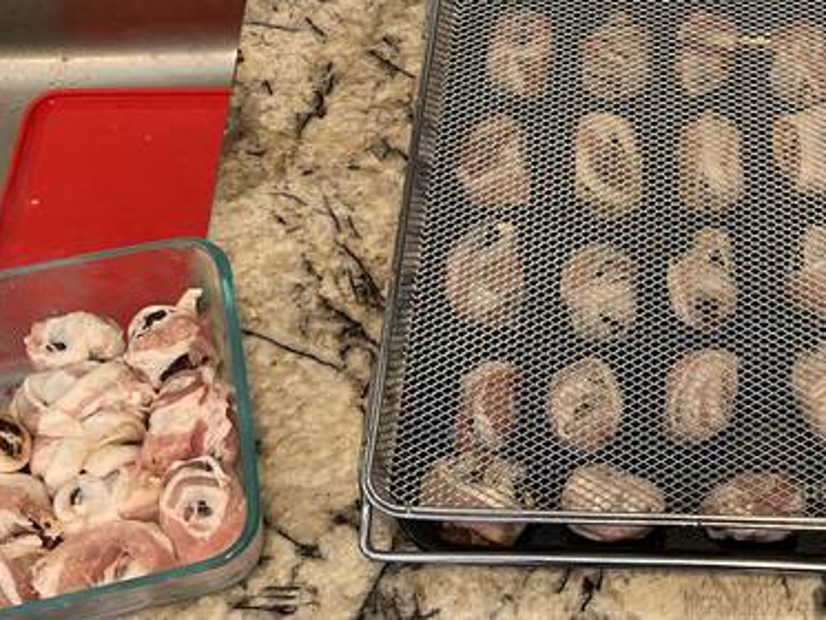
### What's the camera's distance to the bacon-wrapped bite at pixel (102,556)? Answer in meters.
The camera is 0.781 meters from the bacon-wrapped bite at pixel (102,556).

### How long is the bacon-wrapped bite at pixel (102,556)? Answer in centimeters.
Around 6.2 centimeters long.

